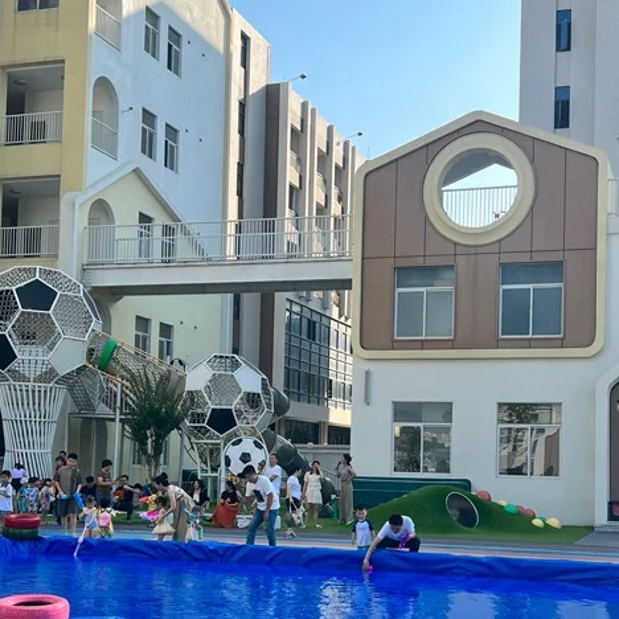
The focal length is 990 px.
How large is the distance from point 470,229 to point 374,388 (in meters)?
5.39

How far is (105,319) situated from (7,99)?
32.6 feet

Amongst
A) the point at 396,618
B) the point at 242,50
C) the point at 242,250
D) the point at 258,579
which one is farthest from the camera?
the point at 242,50

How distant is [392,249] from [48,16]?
1702 centimetres

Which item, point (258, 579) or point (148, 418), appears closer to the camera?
point (258, 579)

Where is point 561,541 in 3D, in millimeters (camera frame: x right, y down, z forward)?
(5897, 5420, 22543)

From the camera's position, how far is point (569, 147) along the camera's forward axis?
28.0m

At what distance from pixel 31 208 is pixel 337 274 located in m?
14.4

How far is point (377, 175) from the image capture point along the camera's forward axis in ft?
98.6

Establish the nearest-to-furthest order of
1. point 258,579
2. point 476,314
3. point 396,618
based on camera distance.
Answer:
point 396,618
point 258,579
point 476,314

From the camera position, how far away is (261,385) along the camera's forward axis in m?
30.4

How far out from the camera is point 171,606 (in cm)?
1422

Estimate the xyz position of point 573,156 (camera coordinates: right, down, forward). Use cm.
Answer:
(741, -427, 2790)

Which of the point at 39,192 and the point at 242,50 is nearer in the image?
the point at 39,192

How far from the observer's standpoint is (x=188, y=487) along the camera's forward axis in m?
22.5

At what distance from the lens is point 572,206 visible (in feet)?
91.1

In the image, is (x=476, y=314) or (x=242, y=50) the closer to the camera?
(x=476, y=314)

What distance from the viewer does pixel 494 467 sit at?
27650 mm

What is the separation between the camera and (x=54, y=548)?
19989 mm

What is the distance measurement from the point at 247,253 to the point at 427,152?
24.4 ft

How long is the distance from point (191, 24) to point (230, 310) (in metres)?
13.1

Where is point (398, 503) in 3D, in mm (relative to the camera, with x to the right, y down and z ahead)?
(2288, 4963, 24972)

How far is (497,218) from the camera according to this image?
93.5 ft
